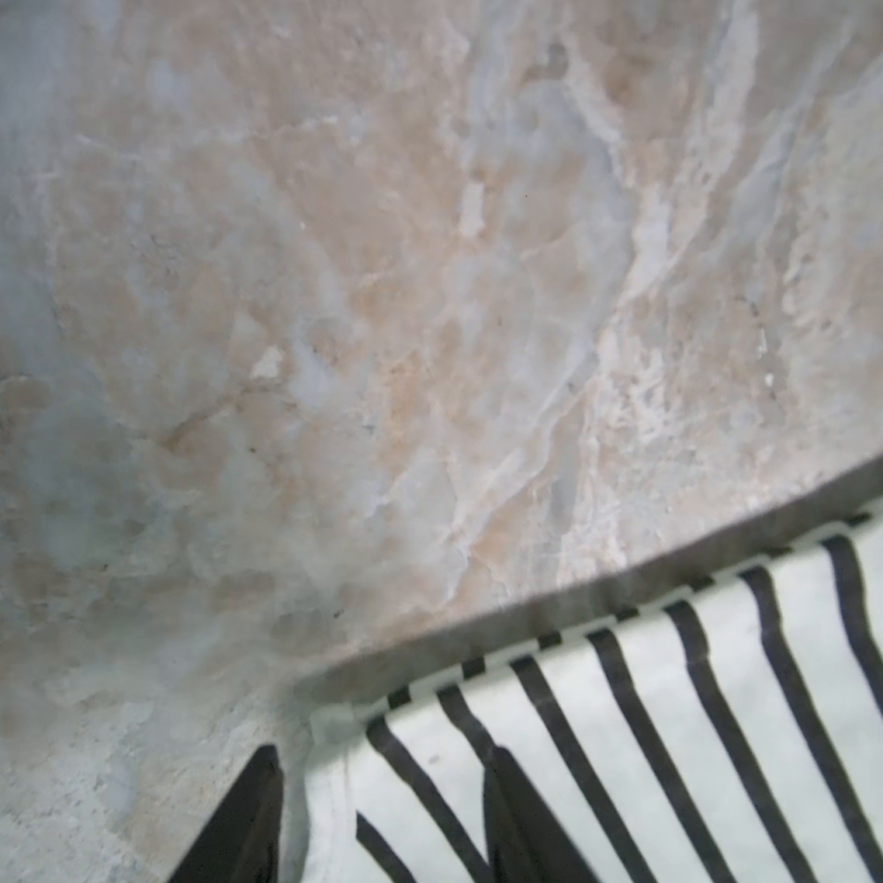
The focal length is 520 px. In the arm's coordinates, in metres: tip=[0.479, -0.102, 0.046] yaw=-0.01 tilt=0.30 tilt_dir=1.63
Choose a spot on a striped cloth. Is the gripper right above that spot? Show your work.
Striped cloth: at (845, 738)
Spot straight below the gripper: (388, 664)
Error right in the picture: about 0.115 m
Error up in the picture: about -0.020 m
Picture right, in the arm's axes = (cos(yaw), sin(yaw)) = (cos(-0.01), sin(-0.01)) = (1.000, -0.010)
Picture up, in the arm's axes = (-sin(yaw), cos(yaw)) = (0.010, 1.000)
Move = error right * picture right + error up * picture up = 0.115 * (1.000, -0.010) + (-0.020) * (0.010, 1.000) = (0.115, -0.021) m
Goal = tip + move = (0.479, -0.102) + (0.115, -0.021) = (0.594, -0.123) m
Length of the move = sqrt(0.115^2 + (-0.021)^2) = 0.117 m
Lined up (within 0.02 m)? 0.117 >= 0.02, so no
